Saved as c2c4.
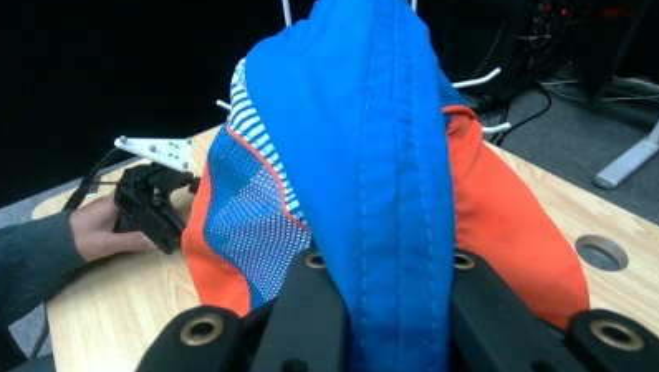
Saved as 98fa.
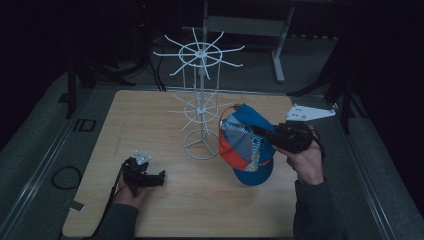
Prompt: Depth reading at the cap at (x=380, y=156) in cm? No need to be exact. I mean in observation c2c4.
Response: 8

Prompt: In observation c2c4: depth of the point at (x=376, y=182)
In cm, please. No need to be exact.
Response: 7

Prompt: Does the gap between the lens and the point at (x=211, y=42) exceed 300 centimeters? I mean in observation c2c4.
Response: nope

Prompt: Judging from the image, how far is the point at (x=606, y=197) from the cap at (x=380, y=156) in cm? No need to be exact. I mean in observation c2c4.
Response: 158

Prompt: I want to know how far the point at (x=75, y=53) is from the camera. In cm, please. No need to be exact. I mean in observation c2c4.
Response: 116

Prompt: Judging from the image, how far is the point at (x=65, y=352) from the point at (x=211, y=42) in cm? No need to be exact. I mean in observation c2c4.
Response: 126

